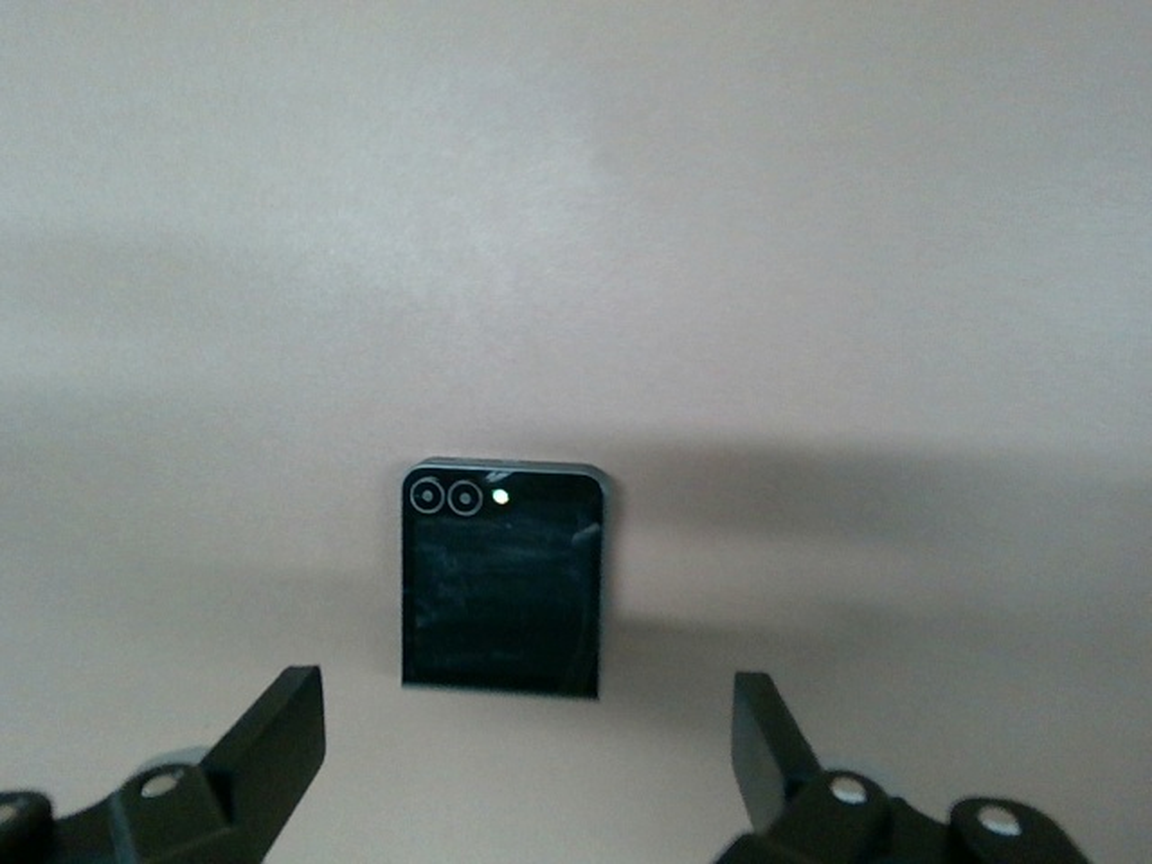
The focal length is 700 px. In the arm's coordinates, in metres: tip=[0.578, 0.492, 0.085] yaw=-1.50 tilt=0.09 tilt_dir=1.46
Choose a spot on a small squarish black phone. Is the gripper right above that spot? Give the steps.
Small squarish black phone: at (503, 580)
Going straight down, the gripper lands at: (566, 587)
Offset right in the picture ≈ -0.022 m
Offset up in the picture ≈ 0.003 m
Picture right, in the arm's axes = (cos(yaw), sin(yaw)) = (cos(-1.50), sin(-1.50)) = (0.071, -0.997)
Picture up, in the arm's axes = (-sin(yaw), cos(yaw)) = (0.997, 0.071)
Move = offset right × picture right + offset up × picture up = -0.022 × (0.071, -0.997) + 0.003 × (0.997, 0.071) = (0.001, 0.022) m
New position = tip + move = (0.578, 0.492) + (0.001, 0.022) = (0.579, 0.514) m
Distance to move = √(0.001² + 0.022²) = 0.022 m
Lined up (within 0.02 m)? 0.022 ≥ 0.02, so no
